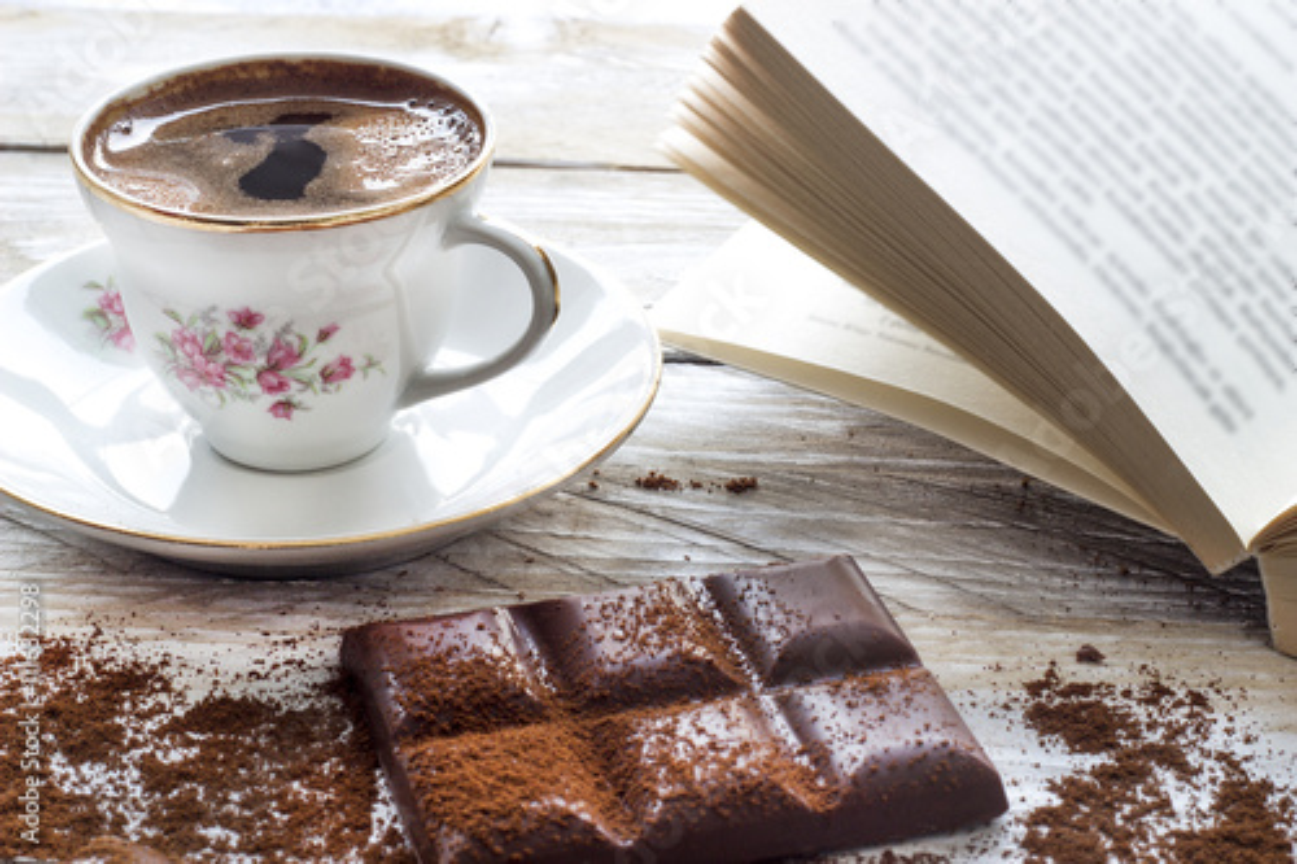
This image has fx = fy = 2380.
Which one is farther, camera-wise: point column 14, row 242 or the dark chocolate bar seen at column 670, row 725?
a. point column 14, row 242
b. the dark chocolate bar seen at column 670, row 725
a.

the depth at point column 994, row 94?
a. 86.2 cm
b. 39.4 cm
b.

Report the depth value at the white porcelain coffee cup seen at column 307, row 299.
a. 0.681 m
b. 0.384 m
b.

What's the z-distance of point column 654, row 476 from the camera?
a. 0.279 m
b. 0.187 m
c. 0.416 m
c.

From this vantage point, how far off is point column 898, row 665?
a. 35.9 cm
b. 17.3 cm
a.

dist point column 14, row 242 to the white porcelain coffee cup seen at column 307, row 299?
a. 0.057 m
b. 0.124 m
b.

